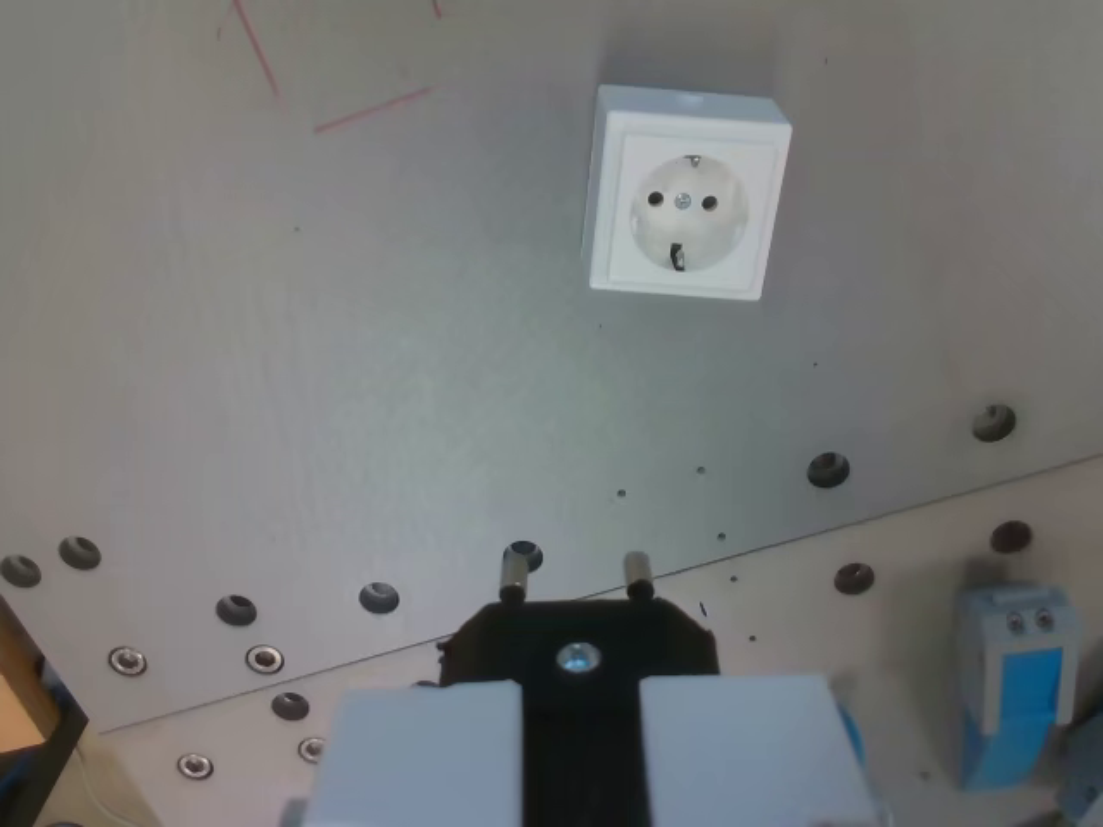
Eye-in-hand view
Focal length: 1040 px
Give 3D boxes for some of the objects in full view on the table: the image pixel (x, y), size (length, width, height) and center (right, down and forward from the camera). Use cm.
white power socket: [685, 186], [6.3, 6.1, 5.4], [4.3, -7.9, 36.8] cm
blue gray terminal block: [1017, 645], [11.7, 4.2, 4.0], [20.9, 12.7, 48.2] cm

